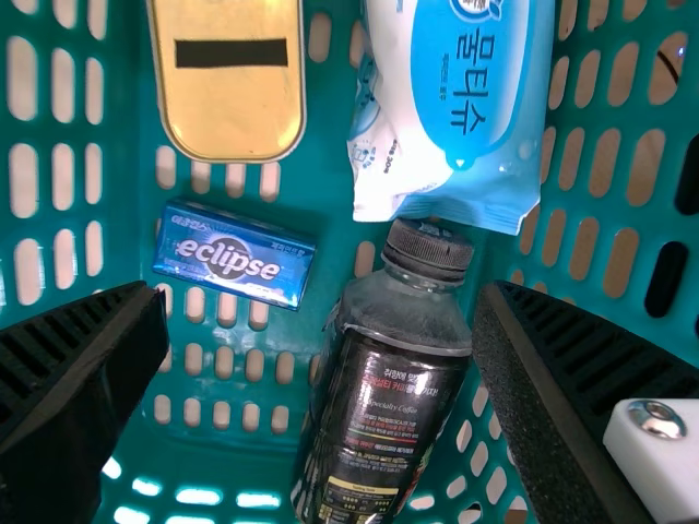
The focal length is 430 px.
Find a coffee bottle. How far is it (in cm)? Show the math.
Position in the image: (399, 405)
Opposite edges: (322, 361), (454, 399)
Apparent span = √((454 − 322)² + (399 − 361)²) = 137 px
True span ≈ 6.3 cm
Depth = focal length × true span / apparent span = 430 × 6.3 / 137 = 19.8 cm
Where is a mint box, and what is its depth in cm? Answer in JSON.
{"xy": [235, 257], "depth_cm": 21.1}
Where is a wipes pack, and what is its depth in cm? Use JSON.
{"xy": [470, 121], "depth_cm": 16.9}
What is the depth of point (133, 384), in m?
0.096
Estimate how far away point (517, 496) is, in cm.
20.0
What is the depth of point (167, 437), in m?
0.262
